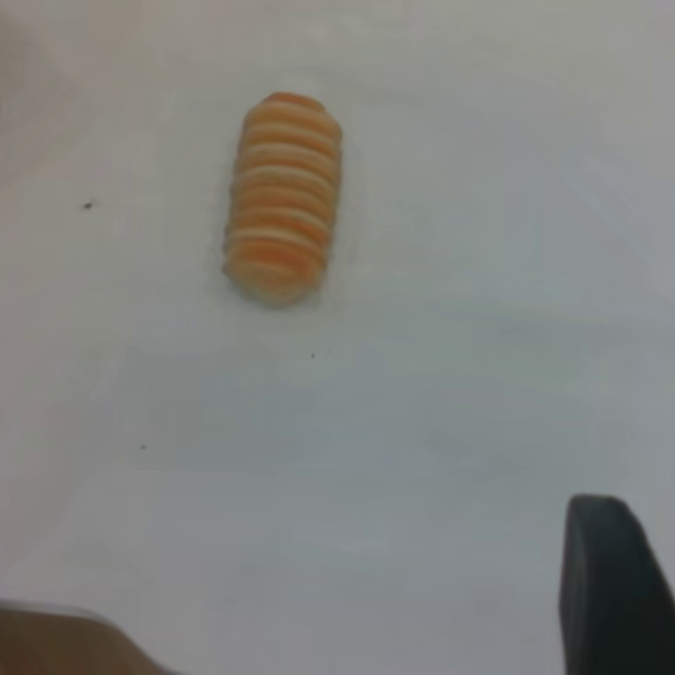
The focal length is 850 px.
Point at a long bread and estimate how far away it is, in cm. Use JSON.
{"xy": [281, 197], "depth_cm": 49.2}
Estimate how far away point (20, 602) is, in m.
0.415
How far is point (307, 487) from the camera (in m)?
0.447
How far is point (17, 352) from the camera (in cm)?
48.5
